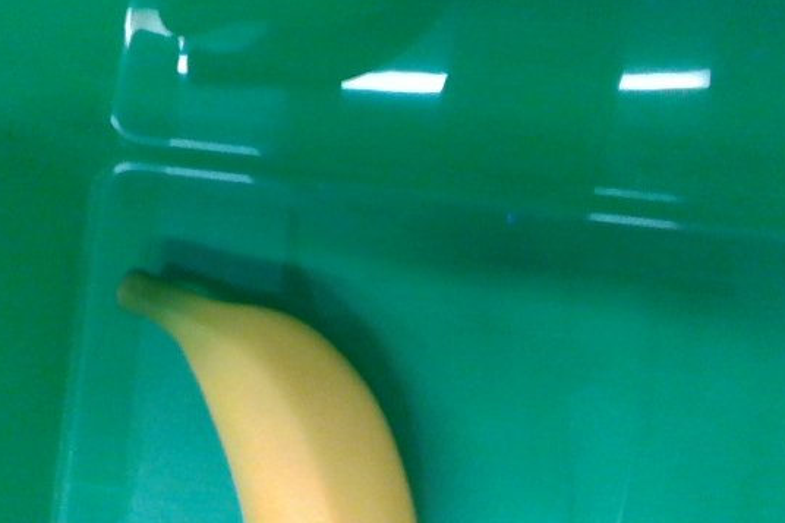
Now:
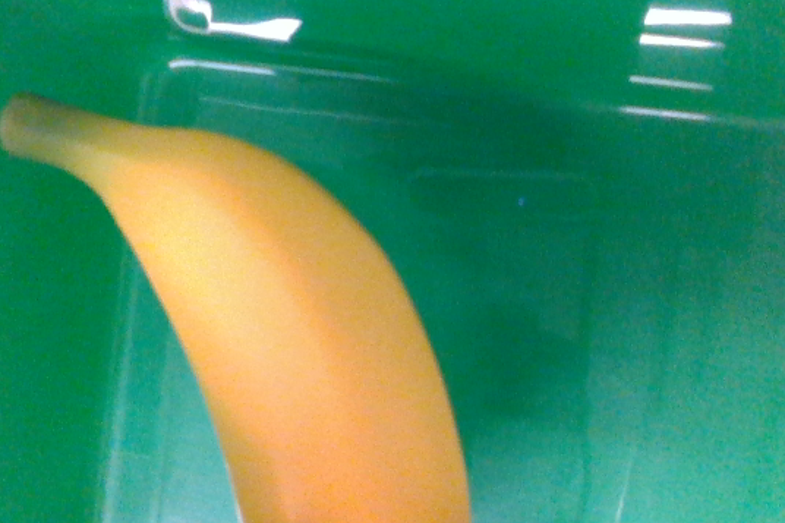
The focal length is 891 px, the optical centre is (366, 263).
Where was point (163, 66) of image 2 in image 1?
[110, 170]
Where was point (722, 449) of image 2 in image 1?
[617, 512]
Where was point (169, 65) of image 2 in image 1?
[114, 169]
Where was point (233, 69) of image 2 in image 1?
[174, 171]
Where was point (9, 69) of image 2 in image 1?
out of view
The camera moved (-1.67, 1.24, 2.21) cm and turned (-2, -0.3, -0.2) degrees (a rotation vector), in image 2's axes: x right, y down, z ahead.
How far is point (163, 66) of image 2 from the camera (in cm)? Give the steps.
In image 1: (110, 170)
Lens distortion: small
With the camera's turn undone = (110, 170) rotated by (2, 0.3, 0.2) degrees = (114, 138)
Shift in y = 138 - 66 = 72 px
Pixels from centre = 138 - 263 = -125 px
Depth = (focal length · move down - pixels from centre · move ahead) / shift = (891 · 1.24 - (-125) · 2.21) / 72 = (1104.84 - (-276.25)) / 72 = 1381.09 / 72 = 19.2 cm
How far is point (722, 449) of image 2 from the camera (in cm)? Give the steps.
In image 1: (617, 512)
Lens distortion: small
With the camera's turn undone = (617, 512) rotated by (2, 0.3, 0.2) degrees = (619, 480)
Shift in x = 619 - 722 = -103 px
Pixels from centre = 619 - 366 = 253 px
Depth = (focal length · move right - pixels from centre · move ahead) / shift = (891 · (-1.67) - 253 · 2.21) / (-103) = (-1487.97 - 559.13) / (-103) = -2047.1 / (-103) = 19.9 cm
